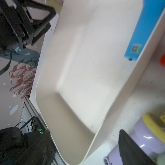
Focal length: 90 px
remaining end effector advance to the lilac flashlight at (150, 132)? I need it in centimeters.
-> 2.1 cm.
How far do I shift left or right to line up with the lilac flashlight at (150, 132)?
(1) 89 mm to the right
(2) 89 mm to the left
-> 1
